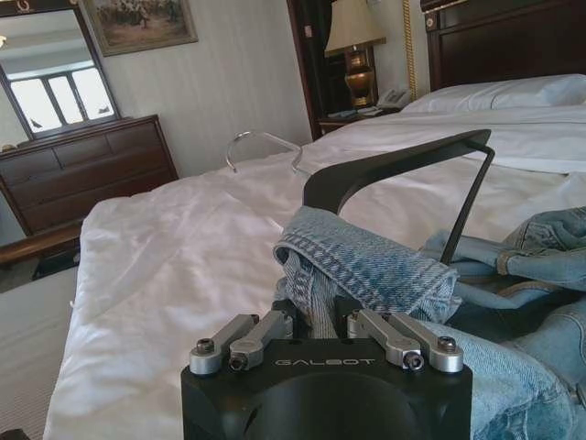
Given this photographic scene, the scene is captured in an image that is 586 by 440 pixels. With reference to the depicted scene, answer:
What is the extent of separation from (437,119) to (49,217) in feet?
8.605

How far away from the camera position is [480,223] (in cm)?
69.3

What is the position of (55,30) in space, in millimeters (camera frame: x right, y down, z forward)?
(-1767, -1448, 2656)

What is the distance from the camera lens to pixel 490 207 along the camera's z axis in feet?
2.428

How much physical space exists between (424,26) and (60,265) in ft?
9.386

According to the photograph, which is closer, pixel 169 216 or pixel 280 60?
pixel 169 216

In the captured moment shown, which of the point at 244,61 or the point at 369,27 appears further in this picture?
the point at 244,61

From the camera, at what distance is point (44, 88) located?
8.907 ft

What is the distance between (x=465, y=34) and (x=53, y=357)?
7.589 ft

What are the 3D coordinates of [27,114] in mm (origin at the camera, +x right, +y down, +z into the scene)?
(-2006, -841, 2695)

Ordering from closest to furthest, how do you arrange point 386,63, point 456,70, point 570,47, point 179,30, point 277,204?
point 277,204 → point 570,47 → point 456,70 → point 386,63 → point 179,30

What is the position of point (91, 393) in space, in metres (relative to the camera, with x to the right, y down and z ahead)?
(-0.253, 0.210, 0.448)

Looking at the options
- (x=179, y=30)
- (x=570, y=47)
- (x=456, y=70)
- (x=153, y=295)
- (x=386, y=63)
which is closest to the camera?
(x=153, y=295)

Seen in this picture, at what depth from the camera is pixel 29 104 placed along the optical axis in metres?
2.693

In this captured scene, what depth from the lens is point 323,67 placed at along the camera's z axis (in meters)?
3.526

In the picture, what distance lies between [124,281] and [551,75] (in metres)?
1.978

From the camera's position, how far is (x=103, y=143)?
8.598 feet

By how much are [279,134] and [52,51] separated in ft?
6.533

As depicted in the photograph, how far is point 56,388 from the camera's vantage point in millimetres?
486

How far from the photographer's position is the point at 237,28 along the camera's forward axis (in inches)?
129.14

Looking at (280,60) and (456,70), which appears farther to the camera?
(280,60)

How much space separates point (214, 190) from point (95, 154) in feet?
6.046

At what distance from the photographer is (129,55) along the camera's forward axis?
2.939 m
